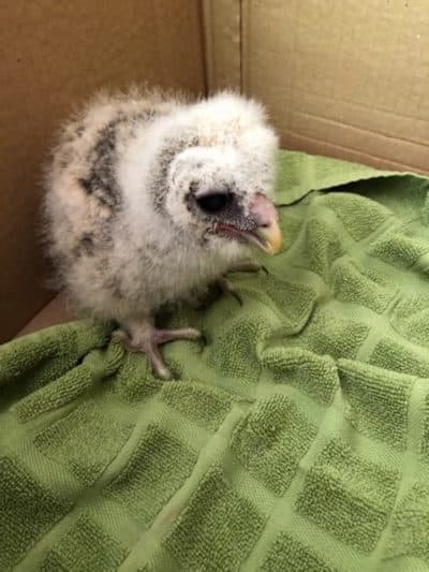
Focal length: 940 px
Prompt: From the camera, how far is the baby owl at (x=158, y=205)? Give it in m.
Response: 0.449 m

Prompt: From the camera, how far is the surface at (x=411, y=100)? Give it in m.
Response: 0.568 m

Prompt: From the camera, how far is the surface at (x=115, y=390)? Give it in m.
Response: 0.515 m

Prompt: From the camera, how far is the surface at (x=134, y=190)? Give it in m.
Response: 0.457 m

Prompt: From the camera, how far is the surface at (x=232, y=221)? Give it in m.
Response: 0.444 m

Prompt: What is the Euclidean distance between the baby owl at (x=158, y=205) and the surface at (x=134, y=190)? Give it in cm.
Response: 1.6 cm

